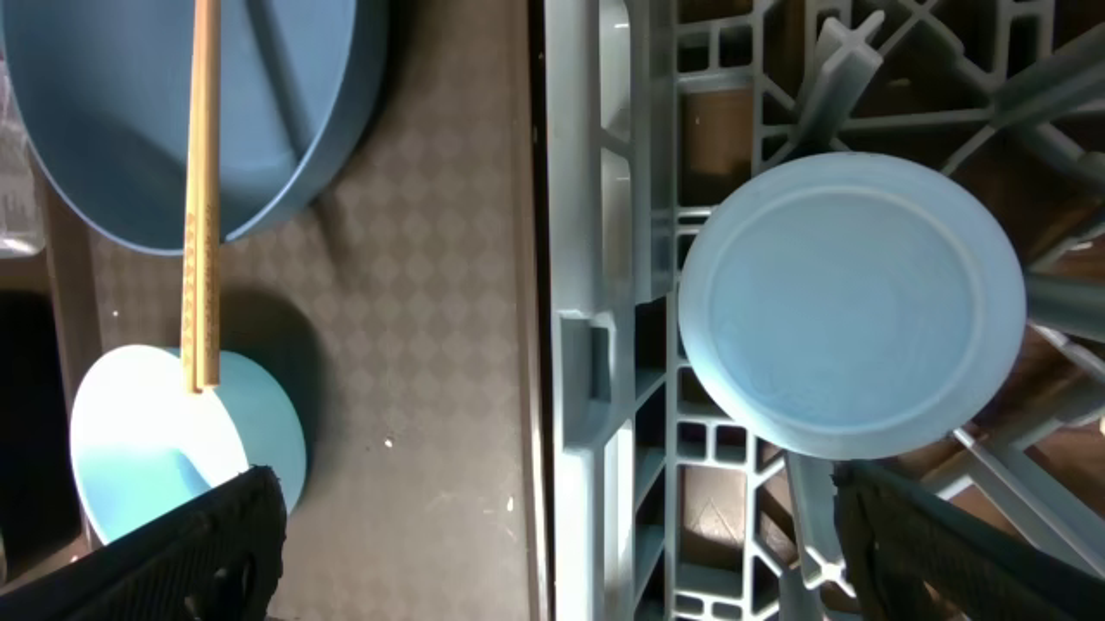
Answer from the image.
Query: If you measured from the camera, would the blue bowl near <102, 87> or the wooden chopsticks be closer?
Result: The wooden chopsticks.
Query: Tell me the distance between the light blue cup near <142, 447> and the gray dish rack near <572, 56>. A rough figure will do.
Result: Just about 31 cm.
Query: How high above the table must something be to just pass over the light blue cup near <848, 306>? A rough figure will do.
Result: It reaches 11 cm.
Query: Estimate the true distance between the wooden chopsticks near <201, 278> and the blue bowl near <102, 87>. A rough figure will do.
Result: That's roughly 15 cm.
